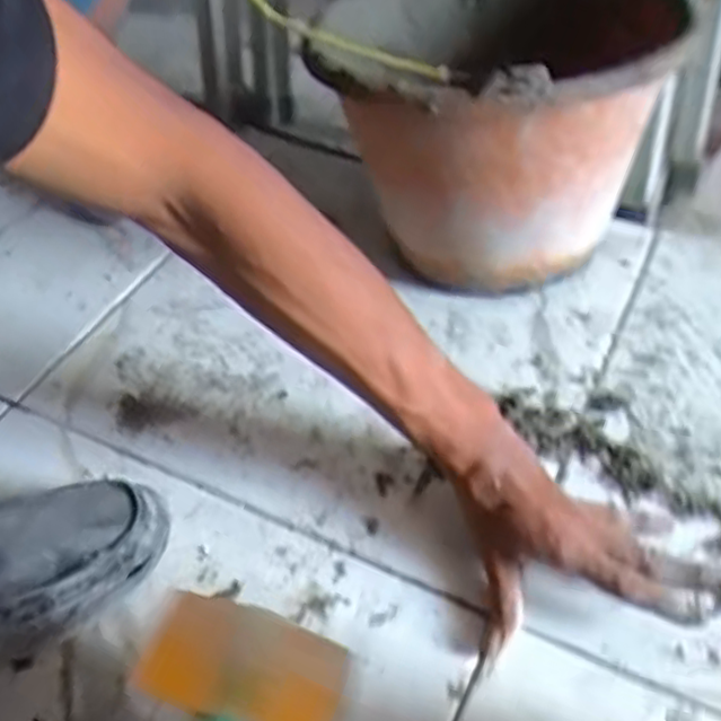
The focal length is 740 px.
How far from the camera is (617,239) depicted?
0.656 m

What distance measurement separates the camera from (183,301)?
652mm

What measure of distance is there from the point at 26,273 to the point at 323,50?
367 mm

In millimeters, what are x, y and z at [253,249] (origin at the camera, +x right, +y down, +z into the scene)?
(-52, -53, 358)

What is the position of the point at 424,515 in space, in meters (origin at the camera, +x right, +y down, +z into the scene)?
(0.043, 0.103, 0.499)

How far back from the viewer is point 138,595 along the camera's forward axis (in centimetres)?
46.9

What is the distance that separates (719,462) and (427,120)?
29.6cm

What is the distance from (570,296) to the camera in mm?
609

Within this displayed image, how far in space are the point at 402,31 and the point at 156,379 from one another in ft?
1.197

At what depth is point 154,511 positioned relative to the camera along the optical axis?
463mm

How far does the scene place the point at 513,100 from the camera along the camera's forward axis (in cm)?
44.2

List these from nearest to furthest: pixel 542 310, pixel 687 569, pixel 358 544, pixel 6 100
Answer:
pixel 6 100, pixel 687 569, pixel 358 544, pixel 542 310

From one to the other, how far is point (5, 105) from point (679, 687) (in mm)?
424

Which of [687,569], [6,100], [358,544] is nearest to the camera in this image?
[6,100]

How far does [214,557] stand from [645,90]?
0.403 meters

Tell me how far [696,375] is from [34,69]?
0.472 meters

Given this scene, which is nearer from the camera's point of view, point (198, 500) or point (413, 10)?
point (198, 500)

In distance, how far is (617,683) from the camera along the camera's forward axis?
0.410m

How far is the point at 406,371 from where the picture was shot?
1.375 feet

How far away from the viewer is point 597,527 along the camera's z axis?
1.428 feet

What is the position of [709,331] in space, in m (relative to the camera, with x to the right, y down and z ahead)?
(0.269, -0.023, 0.570)

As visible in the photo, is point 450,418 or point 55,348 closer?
point 450,418
